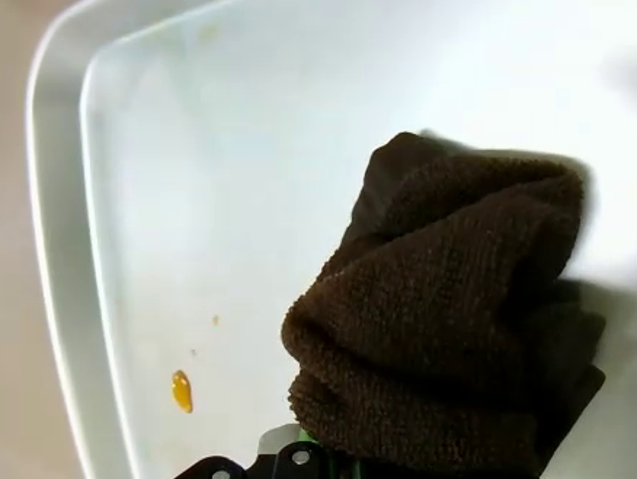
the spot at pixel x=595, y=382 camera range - 12.2 centimeters
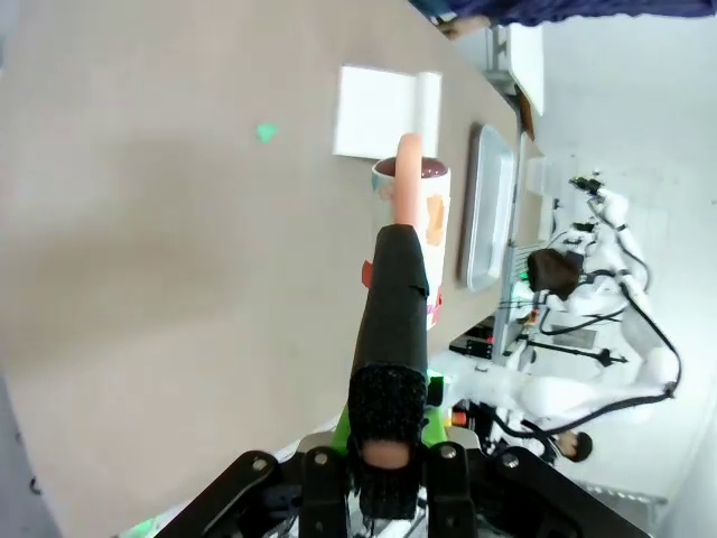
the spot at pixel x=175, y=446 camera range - 30.9 centimeters
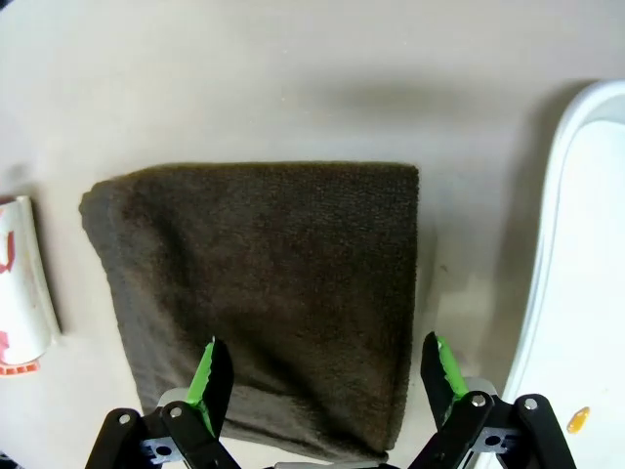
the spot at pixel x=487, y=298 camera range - 14.9 centimeters
